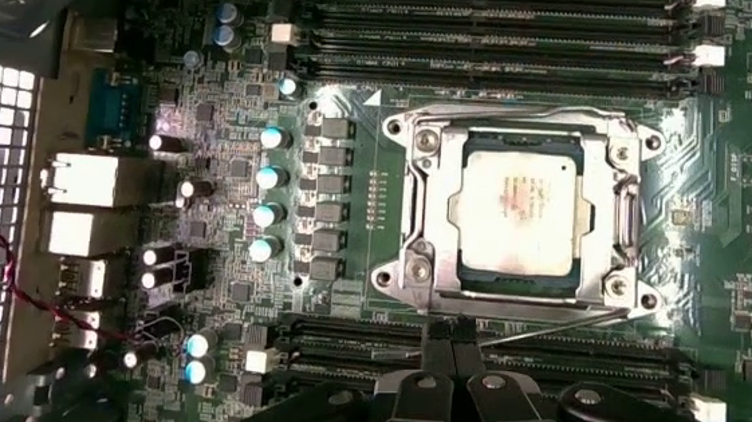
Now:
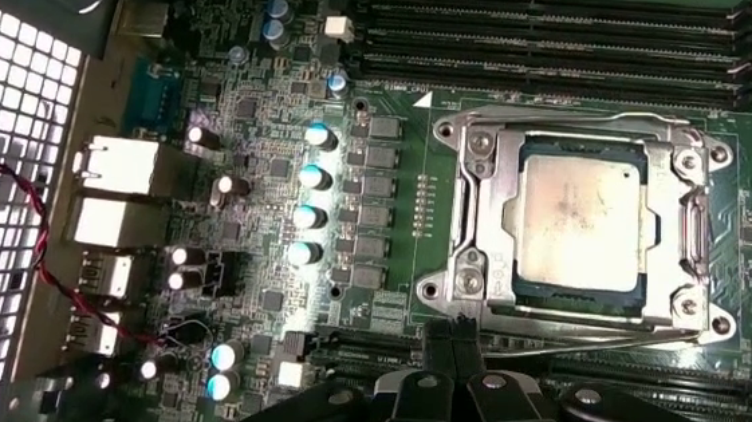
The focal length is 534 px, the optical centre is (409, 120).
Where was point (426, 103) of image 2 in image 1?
[376, 102]
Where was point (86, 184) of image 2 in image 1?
[53, 199]
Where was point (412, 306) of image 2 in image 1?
[368, 292]
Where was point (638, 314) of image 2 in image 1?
[573, 295]
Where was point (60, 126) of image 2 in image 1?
[22, 148]
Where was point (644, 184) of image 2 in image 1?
[580, 175]
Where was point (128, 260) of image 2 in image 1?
[102, 264]
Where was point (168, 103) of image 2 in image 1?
[128, 110]
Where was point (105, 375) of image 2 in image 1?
[92, 366]
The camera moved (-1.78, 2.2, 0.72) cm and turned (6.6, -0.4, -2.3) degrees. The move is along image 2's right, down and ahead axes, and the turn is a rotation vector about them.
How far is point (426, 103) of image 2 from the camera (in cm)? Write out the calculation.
Match in image 1: (376, 102)
Lens distortion: small
Corrected for the turn = (376, 102) rotated by (-6.6, 0.4, 2.3) degrees = (379, 162)
Disparity in y = 162 − 103 = 59 px
Pixels from centre = 162 − 120 = 42 px
Depth = (focal length × move down − pixels from centre × move ahead) / disparity = (534 × 2.2 − 42 × 0.72) / 59 = (1174.8 − 30.24) / 59 = 1144.56 / 59 = 19.4 cm
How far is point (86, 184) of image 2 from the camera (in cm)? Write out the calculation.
Match in image 1: (53, 199)
Lens distortion: small
Corrected for the turn = (53, 199) rotated by (-6.6, 0.4, 2.3) degrees = (46, 248)
Disparity in y = 248 − 184 = 64 px
Pixels from centre = 248 − 120 = 128 px
Depth = (focal length × move down − pixels from centre × move ahead) / disparity = (534 × 2.2 − 128 × 0.72) / 64 = (1174.8 − 92.16) / 64 = 1082.64 / 64 = 16.9 cm
